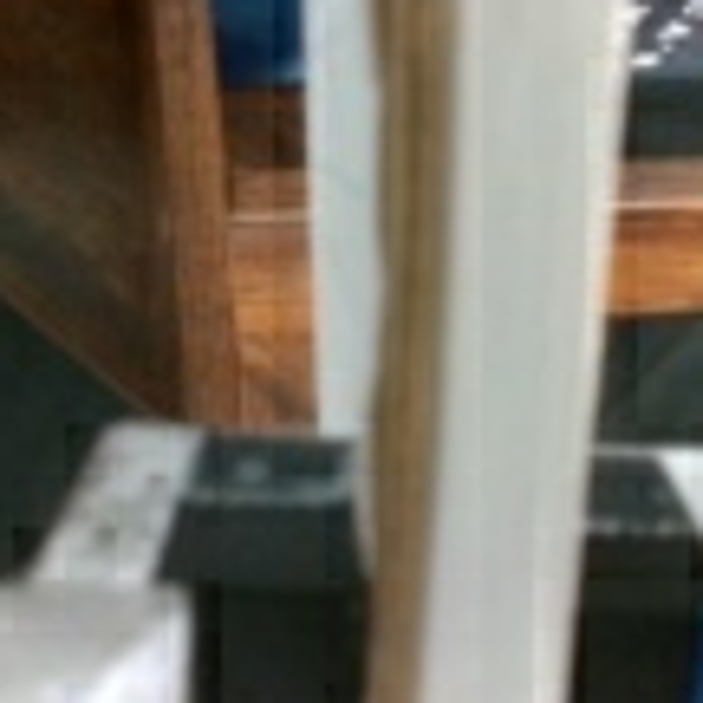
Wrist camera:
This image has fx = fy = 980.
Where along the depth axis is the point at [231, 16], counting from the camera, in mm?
Somewhere near 374 millimetres.
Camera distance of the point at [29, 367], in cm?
The depth is 62.1 centimetres.
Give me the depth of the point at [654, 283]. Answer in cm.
The depth is 35.5 centimetres.
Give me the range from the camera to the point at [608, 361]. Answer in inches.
The camera is 23.2 inches from the point at [608, 361].
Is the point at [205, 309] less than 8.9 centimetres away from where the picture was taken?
No
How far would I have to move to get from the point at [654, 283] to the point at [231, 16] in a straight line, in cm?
Roughly 18.4 centimetres.
